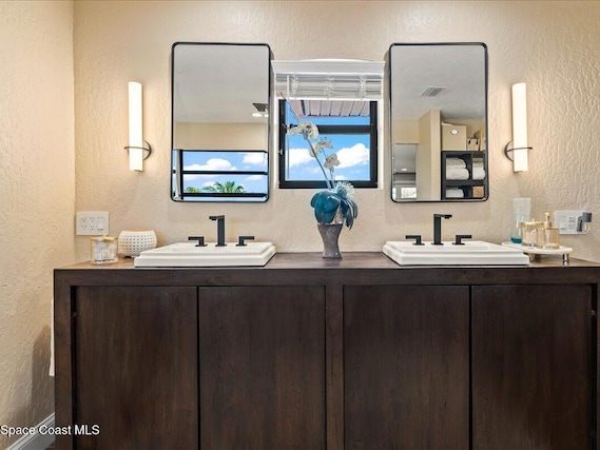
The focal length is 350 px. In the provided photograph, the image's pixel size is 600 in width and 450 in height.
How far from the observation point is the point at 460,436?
1.31 m

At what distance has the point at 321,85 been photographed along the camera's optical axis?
1.78 meters

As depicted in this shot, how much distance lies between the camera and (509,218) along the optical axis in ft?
5.90

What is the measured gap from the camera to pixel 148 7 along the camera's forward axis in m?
1.77

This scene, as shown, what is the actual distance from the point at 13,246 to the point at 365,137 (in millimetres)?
1660

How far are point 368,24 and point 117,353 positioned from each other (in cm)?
191

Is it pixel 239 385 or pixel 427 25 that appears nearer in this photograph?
pixel 239 385

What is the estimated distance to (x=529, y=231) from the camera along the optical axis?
5.18 ft

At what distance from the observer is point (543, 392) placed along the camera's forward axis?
132cm

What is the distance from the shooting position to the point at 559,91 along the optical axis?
1786 millimetres

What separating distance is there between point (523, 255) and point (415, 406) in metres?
0.71

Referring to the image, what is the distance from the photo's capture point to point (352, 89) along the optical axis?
5.89 feet

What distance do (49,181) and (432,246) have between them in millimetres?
1786

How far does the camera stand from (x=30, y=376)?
4.84 feet

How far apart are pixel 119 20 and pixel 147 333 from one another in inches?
61.9

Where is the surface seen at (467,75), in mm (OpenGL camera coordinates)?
(858, 767, -1788)

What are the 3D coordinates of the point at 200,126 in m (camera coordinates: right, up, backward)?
(-0.51, 0.51, -1.78)

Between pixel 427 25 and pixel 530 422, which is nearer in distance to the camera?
pixel 530 422

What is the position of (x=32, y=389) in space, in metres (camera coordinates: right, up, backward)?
(-1.17, -0.72, -1.49)

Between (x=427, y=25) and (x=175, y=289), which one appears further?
(x=427, y=25)

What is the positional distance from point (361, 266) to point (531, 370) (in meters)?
0.75
